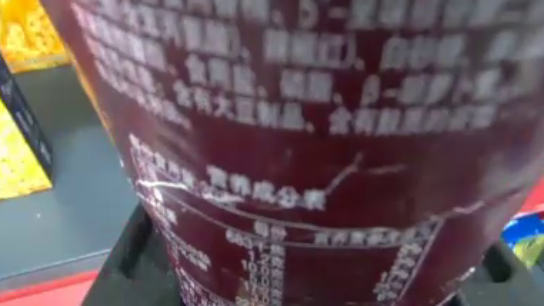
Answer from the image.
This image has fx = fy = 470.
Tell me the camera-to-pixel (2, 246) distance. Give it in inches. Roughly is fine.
11 in

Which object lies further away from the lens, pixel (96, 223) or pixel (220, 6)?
pixel (96, 223)

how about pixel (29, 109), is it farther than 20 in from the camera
nope

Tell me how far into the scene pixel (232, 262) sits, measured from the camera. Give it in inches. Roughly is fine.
2 in

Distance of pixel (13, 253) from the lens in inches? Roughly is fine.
11 in

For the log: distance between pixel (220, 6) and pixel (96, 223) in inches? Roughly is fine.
11 in

